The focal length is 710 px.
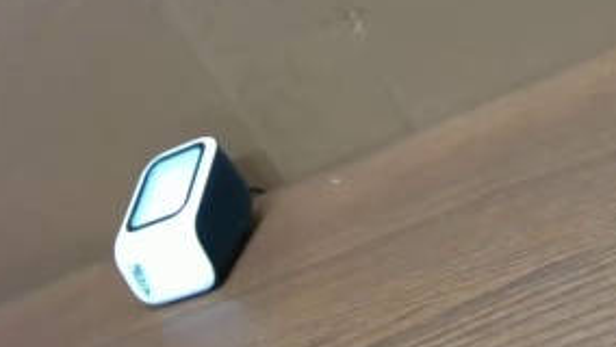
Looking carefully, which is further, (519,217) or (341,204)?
(341,204)

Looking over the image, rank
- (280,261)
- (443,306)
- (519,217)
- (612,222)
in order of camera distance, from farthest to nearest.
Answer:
(280,261) > (519,217) > (443,306) > (612,222)

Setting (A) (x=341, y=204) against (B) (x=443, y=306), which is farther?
(A) (x=341, y=204)

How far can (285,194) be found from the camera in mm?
699

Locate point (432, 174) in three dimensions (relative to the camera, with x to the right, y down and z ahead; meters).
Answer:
(0.101, 0.001, 0.560)

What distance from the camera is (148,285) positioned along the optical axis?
0.623 metres

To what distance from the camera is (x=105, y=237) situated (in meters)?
0.832

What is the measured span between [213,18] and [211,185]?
15.1 centimetres

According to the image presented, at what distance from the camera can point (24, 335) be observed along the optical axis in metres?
0.769

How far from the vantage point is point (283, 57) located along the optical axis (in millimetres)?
650

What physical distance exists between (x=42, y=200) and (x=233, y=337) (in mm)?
388

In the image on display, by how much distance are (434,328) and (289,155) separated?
33.5cm

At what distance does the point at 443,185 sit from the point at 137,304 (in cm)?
30.8

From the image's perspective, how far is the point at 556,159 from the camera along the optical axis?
0.474m

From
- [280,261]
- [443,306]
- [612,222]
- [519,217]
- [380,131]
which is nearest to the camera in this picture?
[612,222]

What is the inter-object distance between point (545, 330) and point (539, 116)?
0.781ft

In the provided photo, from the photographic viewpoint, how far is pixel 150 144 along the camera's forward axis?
2.440 ft

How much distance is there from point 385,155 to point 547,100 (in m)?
0.161

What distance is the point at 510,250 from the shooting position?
0.420 m

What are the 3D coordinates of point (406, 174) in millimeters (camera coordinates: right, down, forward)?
(84, 1, 586)

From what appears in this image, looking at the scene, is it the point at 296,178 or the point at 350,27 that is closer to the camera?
the point at 350,27

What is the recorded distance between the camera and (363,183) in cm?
62.3

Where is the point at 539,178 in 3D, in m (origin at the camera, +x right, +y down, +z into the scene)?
(0.159, 0.004, 0.466)
